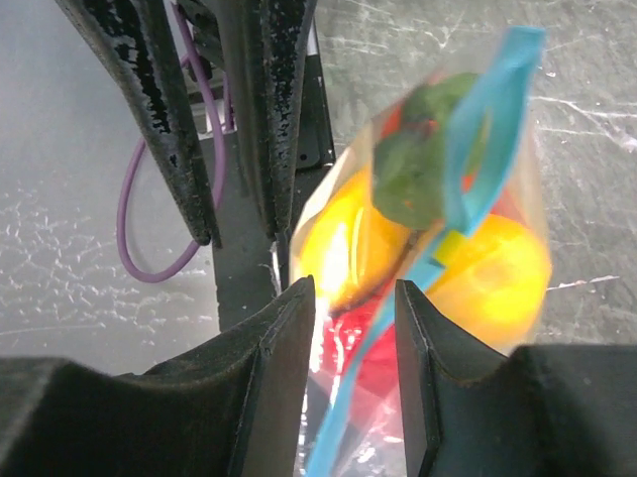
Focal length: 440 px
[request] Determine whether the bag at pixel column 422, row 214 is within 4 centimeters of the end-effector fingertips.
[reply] no
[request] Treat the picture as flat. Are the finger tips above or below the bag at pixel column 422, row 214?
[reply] below
